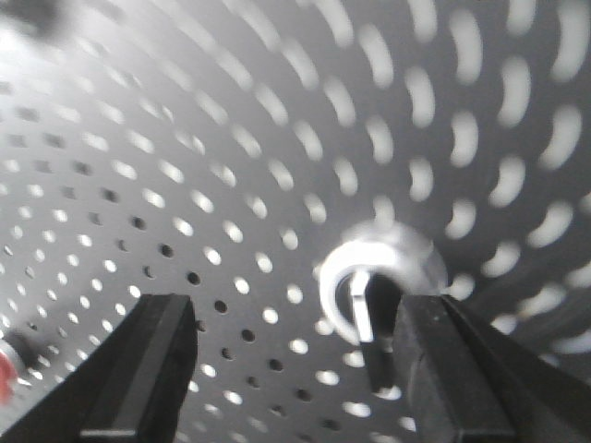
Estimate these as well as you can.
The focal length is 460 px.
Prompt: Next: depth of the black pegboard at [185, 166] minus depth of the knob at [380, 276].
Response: 3.3 cm

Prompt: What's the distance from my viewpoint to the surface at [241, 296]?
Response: 17.8 cm

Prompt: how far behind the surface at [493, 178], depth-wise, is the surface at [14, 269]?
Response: 11.5 cm

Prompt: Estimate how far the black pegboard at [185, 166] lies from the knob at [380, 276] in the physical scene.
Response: 8.2 cm

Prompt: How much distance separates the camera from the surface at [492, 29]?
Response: 11.3 cm

